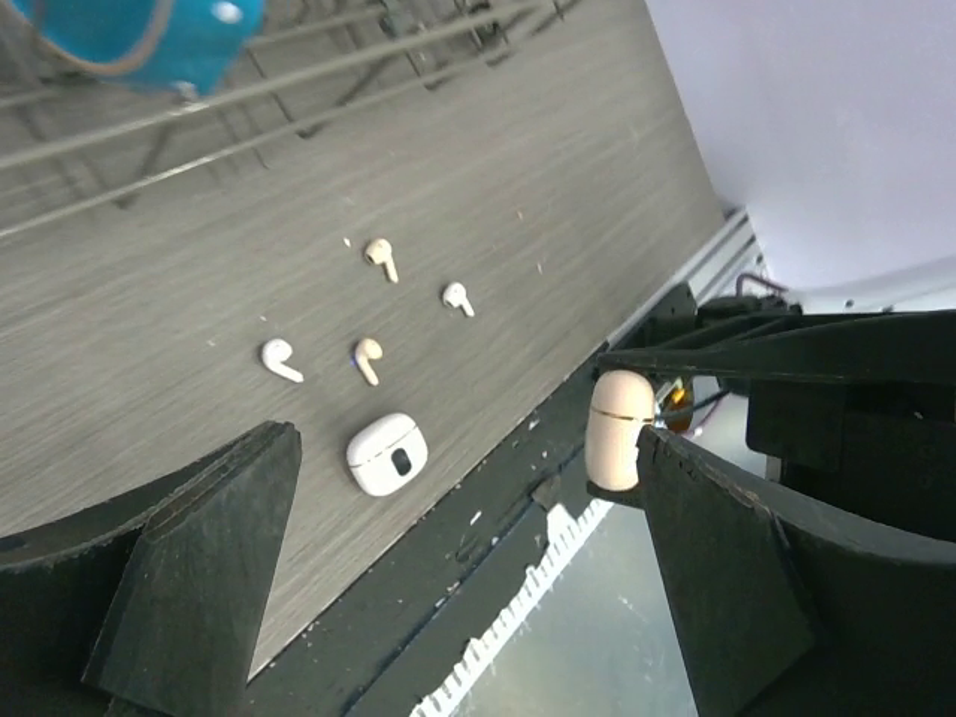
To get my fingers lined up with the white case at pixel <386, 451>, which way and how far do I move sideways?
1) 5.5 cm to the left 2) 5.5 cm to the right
1
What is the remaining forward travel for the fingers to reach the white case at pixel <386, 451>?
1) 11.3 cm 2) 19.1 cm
1
